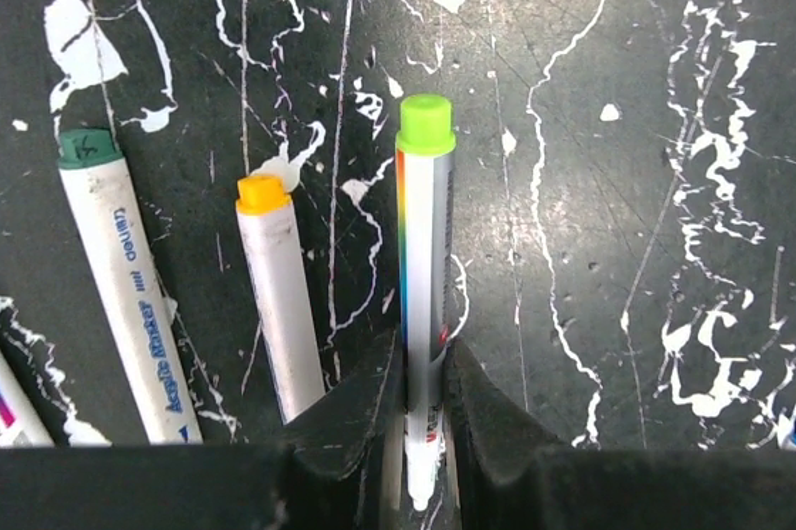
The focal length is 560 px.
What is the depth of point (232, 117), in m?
0.13
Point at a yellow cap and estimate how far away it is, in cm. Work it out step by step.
Pixel: (263, 195)
Edges: (239, 195), (289, 195)
Apparent span = 289 − 239 = 50 px
Physical span ≈ 1.1 cm
Distance = focal length × physical span / apparent span = 560 × 1.1 / 50 = 12.3 cm
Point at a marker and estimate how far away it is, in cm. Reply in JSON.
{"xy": [95, 178], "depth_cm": 11.8}
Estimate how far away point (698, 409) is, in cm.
18.2
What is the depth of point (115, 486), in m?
0.03
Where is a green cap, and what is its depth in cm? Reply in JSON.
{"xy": [83, 147], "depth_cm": 11.6}
